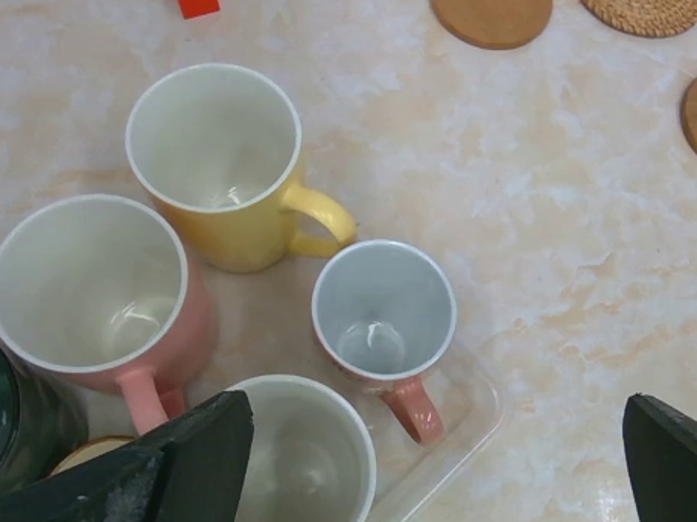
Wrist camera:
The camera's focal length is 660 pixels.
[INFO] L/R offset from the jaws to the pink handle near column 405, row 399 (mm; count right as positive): -13
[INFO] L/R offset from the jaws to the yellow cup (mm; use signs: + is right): -117
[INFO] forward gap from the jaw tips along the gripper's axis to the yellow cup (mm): 226
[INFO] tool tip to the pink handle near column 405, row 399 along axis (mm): 96
